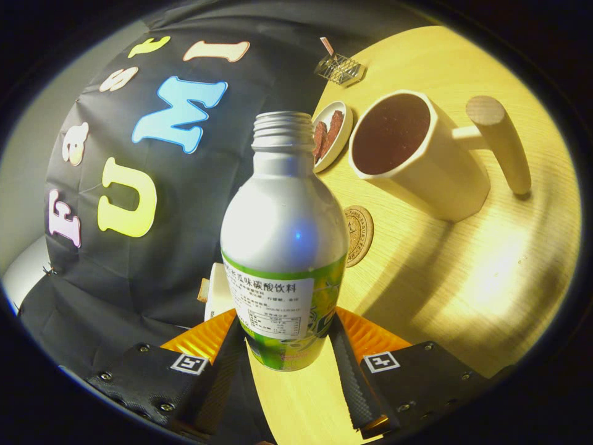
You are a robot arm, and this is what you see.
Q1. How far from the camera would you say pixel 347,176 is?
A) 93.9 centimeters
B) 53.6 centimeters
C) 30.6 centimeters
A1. C

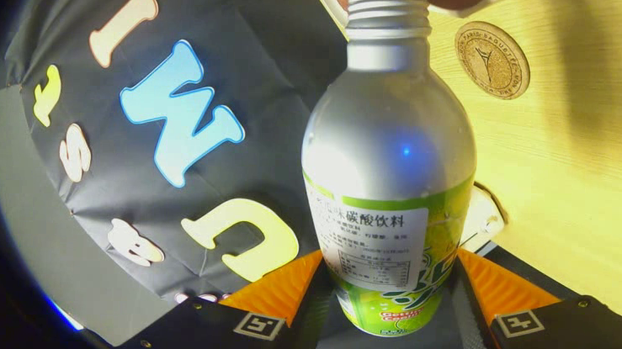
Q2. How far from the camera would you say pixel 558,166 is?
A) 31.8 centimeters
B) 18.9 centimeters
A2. B

